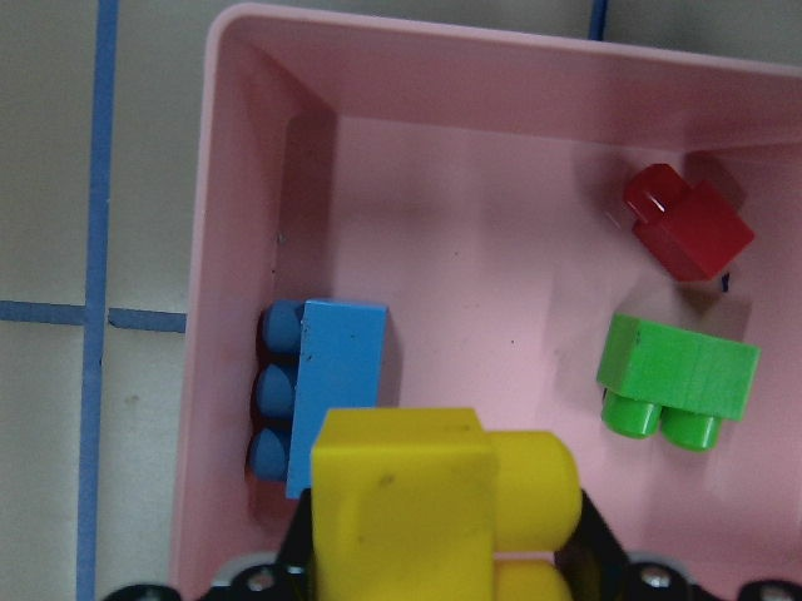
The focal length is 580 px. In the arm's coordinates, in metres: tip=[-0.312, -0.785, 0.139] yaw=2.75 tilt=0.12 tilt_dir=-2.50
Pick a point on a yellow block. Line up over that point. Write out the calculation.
Yellow block: at (402, 476)
Where the gripper would land: (449, 511)
Offset right in the picture ~ -0.014 m
Offset up in the picture ~ 0.023 m
Picture right, in the arm's axes = (cos(yaw), sin(yaw)) = (cos(2.75), sin(2.75)) = (-0.924, 0.382)
Picture up, in the arm's axes = (-sin(yaw), cos(yaw)) = (-0.382, -0.924)
Move = offset right * picture right + offset up * picture up = -0.014 * (-0.924, 0.382) + 0.023 * (-0.382, -0.924) = (0.004, -0.027) m
New position = tip + move = (-0.312, -0.785) + (0.004, -0.027) = (-0.308, -0.812) m
Length of the move = sqrt(0.004**2 + (-0.027)**2) = 0.027 m
Lined up to begin with (within 0.02 m)? 0.027 >= 0.02, so no
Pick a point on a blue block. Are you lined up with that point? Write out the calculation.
Blue block: at (343, 332)
Where the gripper would land: (449, 511)
Offset right in the picture ~ -0.033 m
Offset up in the picture ~ 0.044 m
Picture right, in the arm's axes = (cos(yaw), sin(yaw)) = (cos(2.75), sin(2.75)) = (-0.924, 0.382)
Picture up, in the arm's axes = (-sin(yaw), cos(yaw)) = (-0.382, -0.924)
Move = offset right * picture right + offset up * picture up = -0.033 * (-0.924, 0.382) + 0.044 * (-0.382, -0.924) = (0.014, -0.053) m
New position = tip + move = (-0.312, -0.785) + (0.014, -0.053) = (-0.298, -0.838) m
Length of the move = sqrt(0.014**2 + (-0.053)**2) = 0.055 m
Lined up (within 0.02 m)? 0.055 >= 0.02, so no
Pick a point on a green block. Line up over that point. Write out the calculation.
Green block: at (683, 378)
Where the gripper would land: (449, 511)
Offset right in the picture ~ 0.127 m
Offset up in the picture ~ 0.017 m
Picture right, in the arm's axes = (cos(yaw), sin(yaw)) = (cos(2.75), sin(2.75)) = (-0.924, 0.382)
Picture up, in the arm's axes = (-sin(yaw), cos(yaw)) = (-0.382, -0.924)
Move = offset right * picture right + offset up * picture up = 0.127 * (-0.924, 0.382) + 0.017 * (-0.382, -0.924) = (-0.124, 0.033) m
New position = tip + move = (-0.312, -0.785) + (-0.124, 0.033) = (-0.436, -0.752) m
Length of the move = sqrt((-0.124)**2 + 0.033**2) = 0.128 m
Lined up to begin with (within 0.02 m)? 0.128 >= 0.02, so no
